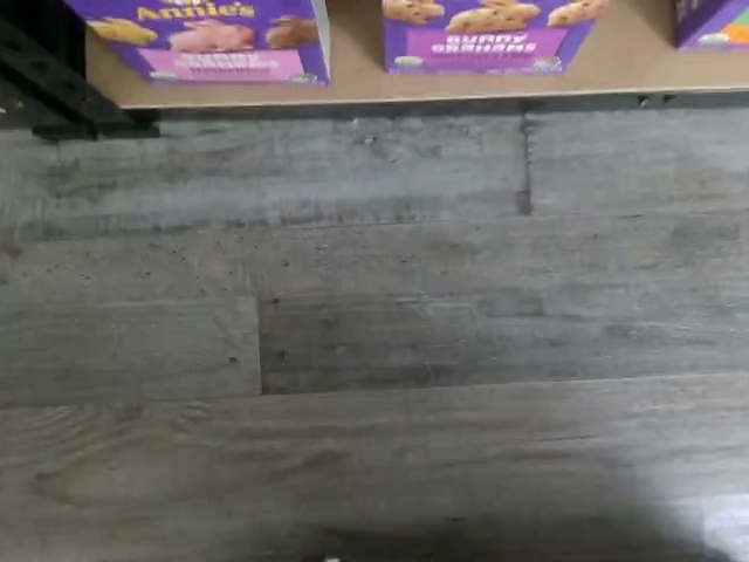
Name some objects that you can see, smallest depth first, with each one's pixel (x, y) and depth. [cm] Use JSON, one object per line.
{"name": "purple cracker box", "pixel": [193, 41], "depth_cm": 45.0}
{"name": "purple cracker box", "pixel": [421, 36], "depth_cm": 47.5}
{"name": "brown shelf with black frame", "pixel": [630, 50], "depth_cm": 54.9}

